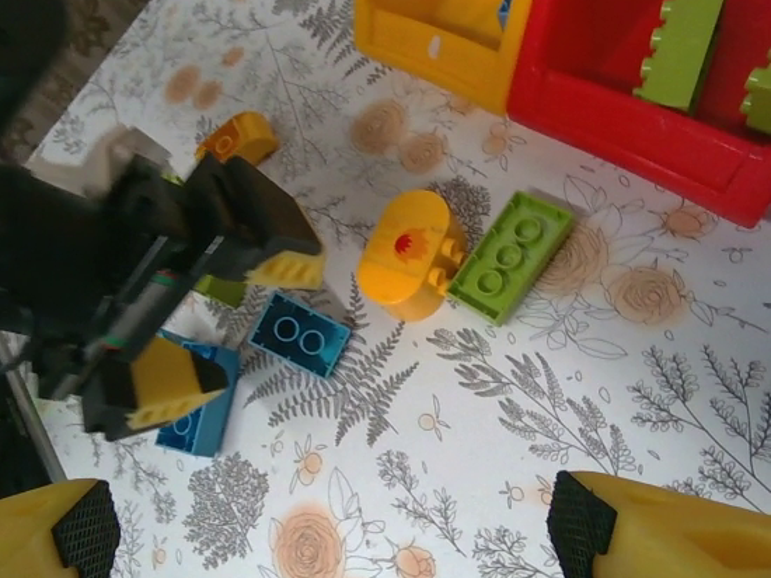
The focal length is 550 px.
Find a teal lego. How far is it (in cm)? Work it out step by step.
Position in the image: (304, 333)
Edge pixels: (260, 315), (340, 357)
Size in the image = √((340 - 260)² + (357 - 315)²) = 90 px
Actual size ≈ 5.0 cm
Depth = focal length · actual size / size in the image = 550 · 5.0 / 90 = 30.6 cm
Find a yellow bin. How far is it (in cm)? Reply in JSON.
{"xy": [421, 41], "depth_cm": 30.3}
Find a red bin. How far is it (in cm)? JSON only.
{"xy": [603, 112], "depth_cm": 23.7}
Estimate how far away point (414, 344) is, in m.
0.288
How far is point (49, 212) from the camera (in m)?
0.185
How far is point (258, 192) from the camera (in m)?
0.219
